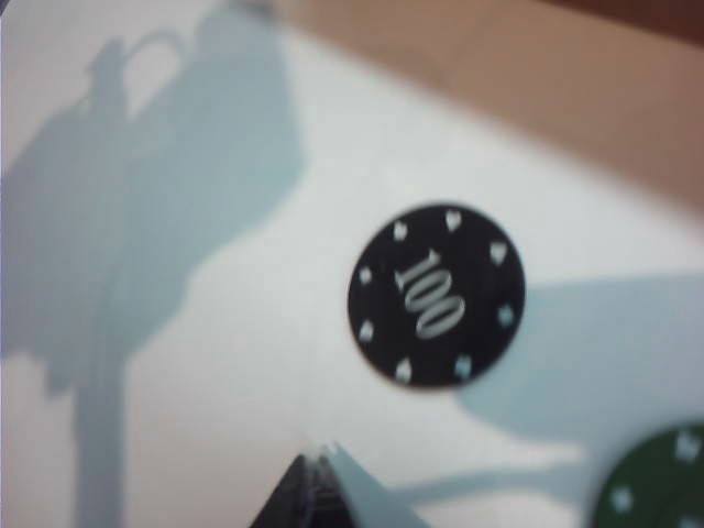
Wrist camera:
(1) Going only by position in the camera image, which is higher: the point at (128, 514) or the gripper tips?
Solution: the gripper tips
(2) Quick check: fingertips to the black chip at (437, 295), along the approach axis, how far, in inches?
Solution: 0.9 in
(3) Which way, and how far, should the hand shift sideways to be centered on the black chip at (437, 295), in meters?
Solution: right by 0.025 m
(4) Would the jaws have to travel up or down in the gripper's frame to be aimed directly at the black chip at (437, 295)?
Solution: up
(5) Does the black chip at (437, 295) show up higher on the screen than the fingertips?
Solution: yes
